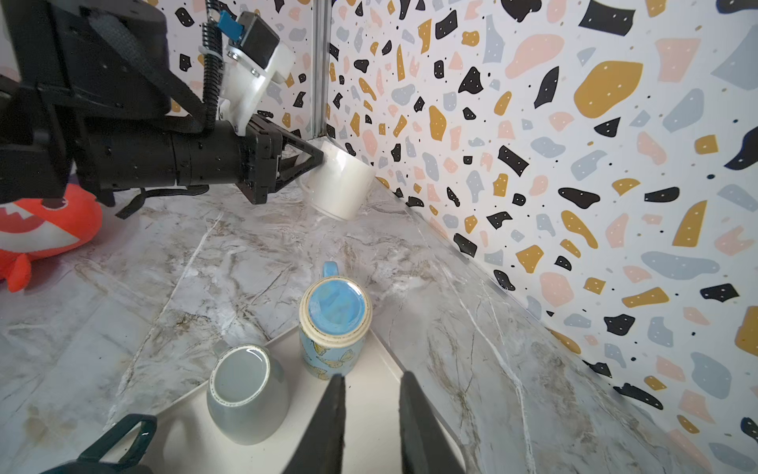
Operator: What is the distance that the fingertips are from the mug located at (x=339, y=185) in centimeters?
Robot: Around 27.4 cm
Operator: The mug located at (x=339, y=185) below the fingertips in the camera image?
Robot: No
